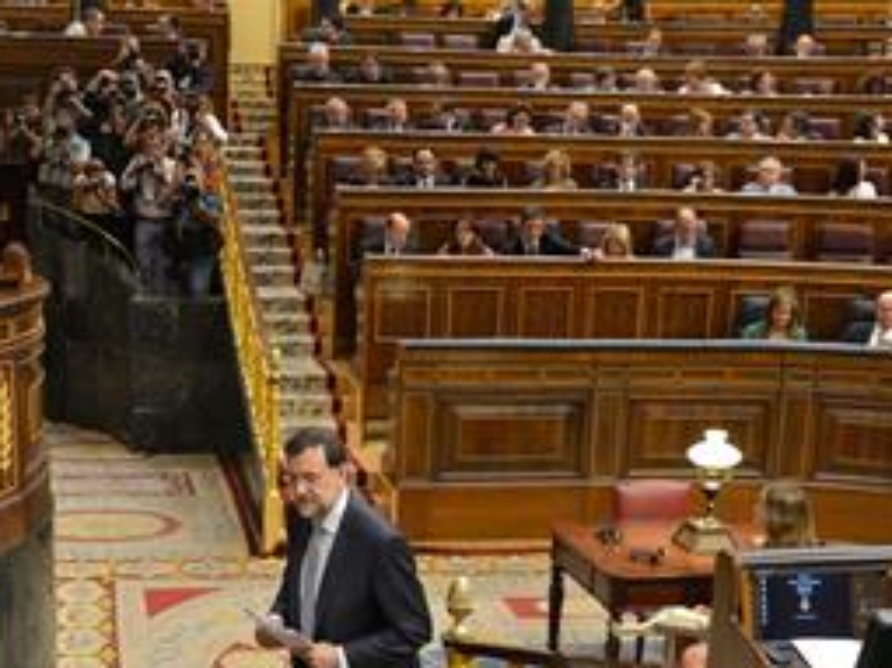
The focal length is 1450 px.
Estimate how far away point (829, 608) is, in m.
4.285
